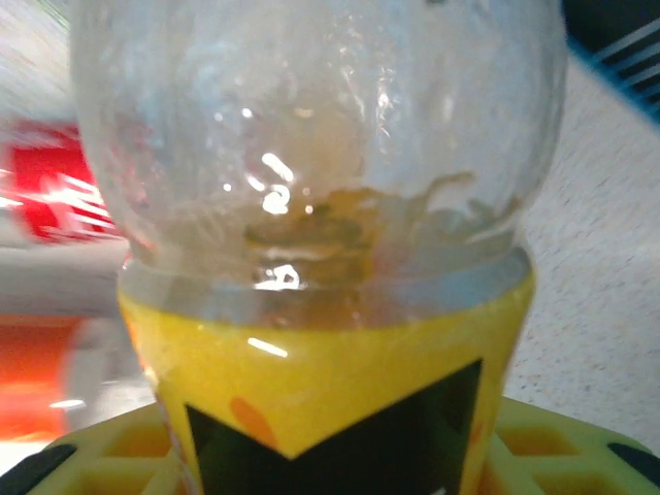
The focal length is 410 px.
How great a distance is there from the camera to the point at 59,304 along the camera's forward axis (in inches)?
8.92

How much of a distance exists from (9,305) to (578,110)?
1.358 feet

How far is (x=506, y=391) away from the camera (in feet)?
0.992

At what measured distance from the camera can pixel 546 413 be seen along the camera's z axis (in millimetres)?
73

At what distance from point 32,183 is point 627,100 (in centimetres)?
42.5

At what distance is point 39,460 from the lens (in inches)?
2.30

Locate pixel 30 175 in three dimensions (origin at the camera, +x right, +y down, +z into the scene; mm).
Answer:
(-128, -32, 169)

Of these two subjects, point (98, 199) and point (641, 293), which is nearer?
point (98, 199)

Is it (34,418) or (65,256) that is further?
(65,256)

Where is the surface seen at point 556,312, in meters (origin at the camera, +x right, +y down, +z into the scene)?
(0.176, 0.048, 0.314)

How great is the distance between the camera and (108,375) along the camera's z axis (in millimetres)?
233

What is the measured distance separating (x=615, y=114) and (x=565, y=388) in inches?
8.94

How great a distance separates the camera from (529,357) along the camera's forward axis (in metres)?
0.308

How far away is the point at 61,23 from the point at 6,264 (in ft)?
0.457

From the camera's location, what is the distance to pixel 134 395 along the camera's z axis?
0.236m

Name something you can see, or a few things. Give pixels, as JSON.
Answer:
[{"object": "yellow label", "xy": [309, 340]}]

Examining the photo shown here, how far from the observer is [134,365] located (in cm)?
23.6

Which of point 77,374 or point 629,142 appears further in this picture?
point 629,142
